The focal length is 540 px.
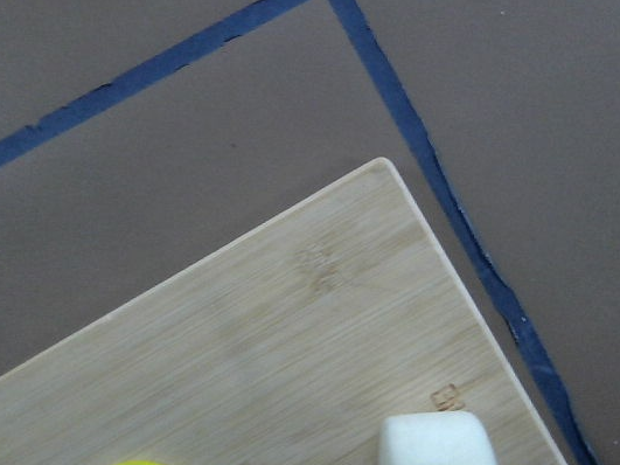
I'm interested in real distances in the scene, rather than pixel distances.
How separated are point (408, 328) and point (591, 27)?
142 mm

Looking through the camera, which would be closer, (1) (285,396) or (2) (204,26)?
(1) (285,396)

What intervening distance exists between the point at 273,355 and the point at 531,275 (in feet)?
0.345

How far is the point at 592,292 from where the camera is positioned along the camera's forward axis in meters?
0.211

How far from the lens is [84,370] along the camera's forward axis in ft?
0.667

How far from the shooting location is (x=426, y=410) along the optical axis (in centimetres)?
19.8

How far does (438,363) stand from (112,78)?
17.0cm

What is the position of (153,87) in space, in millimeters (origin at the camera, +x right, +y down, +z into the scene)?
(-63, -59, 222)

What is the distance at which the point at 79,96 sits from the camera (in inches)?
8.77

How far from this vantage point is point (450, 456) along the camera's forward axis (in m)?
0.166

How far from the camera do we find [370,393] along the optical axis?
199 millimetres

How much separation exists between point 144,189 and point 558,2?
0.602 feet

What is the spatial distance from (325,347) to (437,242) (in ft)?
0.187

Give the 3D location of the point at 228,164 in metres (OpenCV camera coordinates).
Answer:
(-0.033, -0.027, 0.219)

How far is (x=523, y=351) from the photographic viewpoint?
0.690ft

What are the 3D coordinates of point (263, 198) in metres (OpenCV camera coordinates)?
(-0.019, -0.014, 0.218)

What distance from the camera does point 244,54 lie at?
22.1 centimetres

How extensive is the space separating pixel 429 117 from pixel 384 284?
0.070 metres

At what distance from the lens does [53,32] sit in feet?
0.737

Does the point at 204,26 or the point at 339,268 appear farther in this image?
the point at 204,26

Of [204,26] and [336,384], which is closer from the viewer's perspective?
[336,384]
